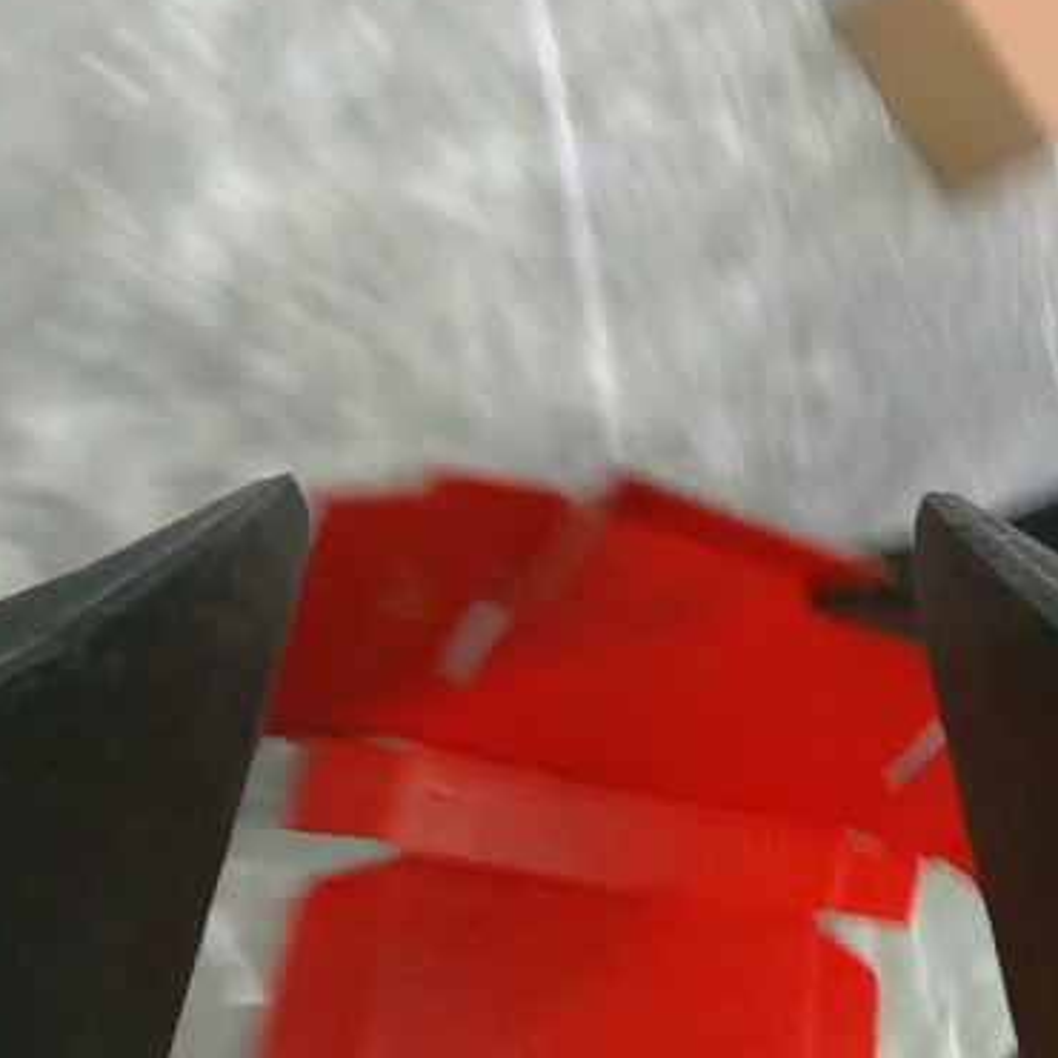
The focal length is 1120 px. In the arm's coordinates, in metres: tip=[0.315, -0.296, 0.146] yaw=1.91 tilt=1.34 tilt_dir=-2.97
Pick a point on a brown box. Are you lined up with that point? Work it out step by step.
Brown box: pixel (999, 35)
Going straight down, the gripper lands at: (343, 617)
Error right in the image ≈ 0.206 m
Error up in the image ≈ 0.232 m
Image right, in the arm's axes = (cos(yaw), sin(yaw)) = (cos(1.91), sin(1.91)) = (-0.333, 0.943)
Image up, in the arm's axes = (-sin(yaw), cos(yaw)) = (-0.943, -0.333)
Move = error right × image right + error up × image up = 0.206 × (-0.333, 0.943) + 0.232 × (-0.943, -0.333) = (-0.287, 0.117) m
Goal = tip + move = (0.315, -0.296) + (-0.287, 0.117) = (0.028, -0.179) m
Distance to move = √((-0.287)² + 0.117²) = 0.310 m
Lined up (within 0.02 m)? 0.310 ≥ 0.02, so no
